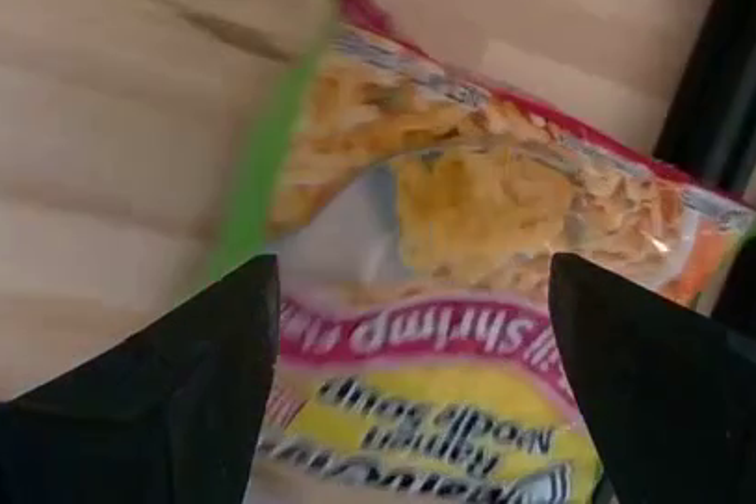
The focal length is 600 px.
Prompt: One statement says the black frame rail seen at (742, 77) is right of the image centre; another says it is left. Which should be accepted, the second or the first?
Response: the first

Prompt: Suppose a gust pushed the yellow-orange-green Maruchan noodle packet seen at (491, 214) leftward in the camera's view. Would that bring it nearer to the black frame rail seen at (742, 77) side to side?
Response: no

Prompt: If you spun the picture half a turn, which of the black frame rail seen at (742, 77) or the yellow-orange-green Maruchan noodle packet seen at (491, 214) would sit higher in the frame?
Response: the yellow-orange-green Maruchan noodle packet

